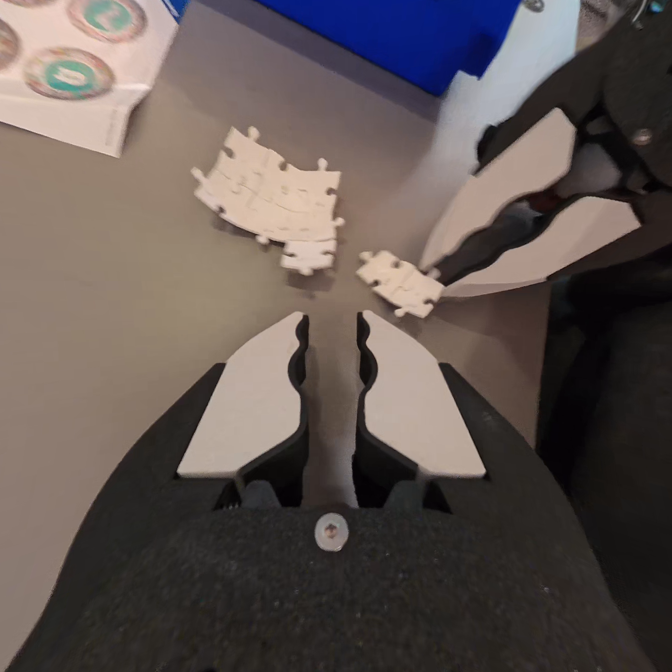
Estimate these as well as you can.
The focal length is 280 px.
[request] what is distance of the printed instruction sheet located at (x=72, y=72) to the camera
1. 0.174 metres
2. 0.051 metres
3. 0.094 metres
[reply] 1
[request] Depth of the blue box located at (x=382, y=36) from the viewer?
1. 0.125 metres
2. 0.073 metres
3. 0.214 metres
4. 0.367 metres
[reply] 3
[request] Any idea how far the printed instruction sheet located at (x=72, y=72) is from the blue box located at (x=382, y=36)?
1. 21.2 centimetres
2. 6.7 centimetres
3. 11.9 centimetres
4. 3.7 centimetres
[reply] 1
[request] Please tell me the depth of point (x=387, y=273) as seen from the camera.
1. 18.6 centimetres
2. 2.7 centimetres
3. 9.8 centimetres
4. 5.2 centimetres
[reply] 1
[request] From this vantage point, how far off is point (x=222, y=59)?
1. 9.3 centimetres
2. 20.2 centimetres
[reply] 2
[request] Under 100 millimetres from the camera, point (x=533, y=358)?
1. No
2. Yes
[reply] 1
